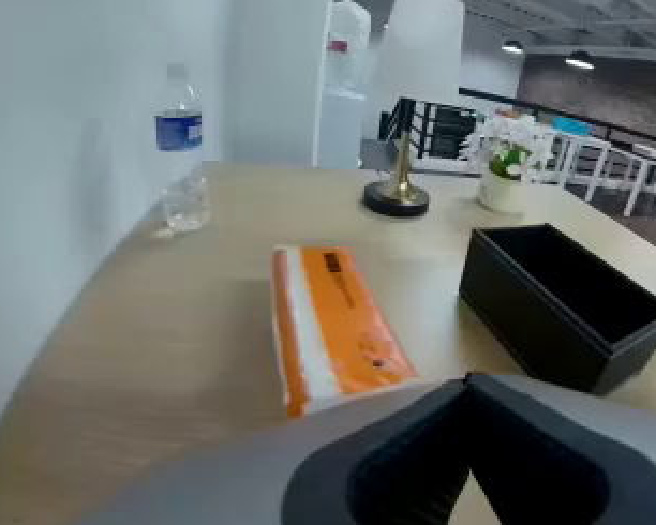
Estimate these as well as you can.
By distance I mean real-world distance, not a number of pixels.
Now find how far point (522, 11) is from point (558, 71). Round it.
About 1.4 m.
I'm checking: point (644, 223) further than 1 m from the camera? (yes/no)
yes
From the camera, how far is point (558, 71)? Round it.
4.5 m or so.
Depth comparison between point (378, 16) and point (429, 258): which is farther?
Looks like point (378, 16).
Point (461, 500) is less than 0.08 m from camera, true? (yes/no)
no
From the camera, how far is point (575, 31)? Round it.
About 4.1 m from the camera.
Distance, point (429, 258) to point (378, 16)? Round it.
Approximately 6.8 m.
